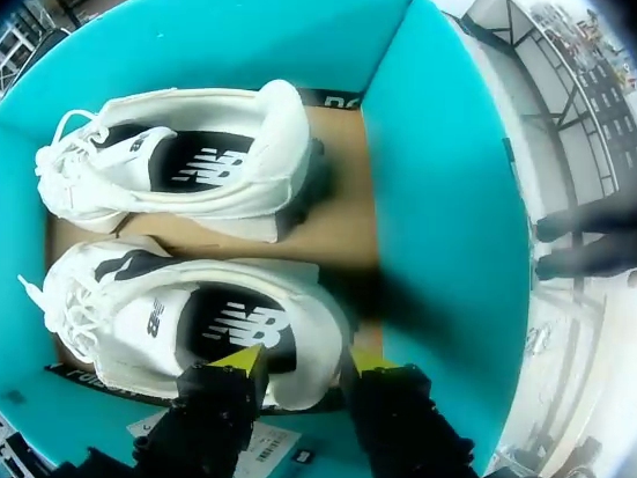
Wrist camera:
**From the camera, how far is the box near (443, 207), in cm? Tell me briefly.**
Somewhere near 12 cm.

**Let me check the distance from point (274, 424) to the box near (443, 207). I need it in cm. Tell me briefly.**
Best guess: 18 cm.

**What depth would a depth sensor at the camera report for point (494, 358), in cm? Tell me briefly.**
Somewhere near 8 cm.

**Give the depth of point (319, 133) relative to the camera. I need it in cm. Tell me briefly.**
It's 21 cm away.

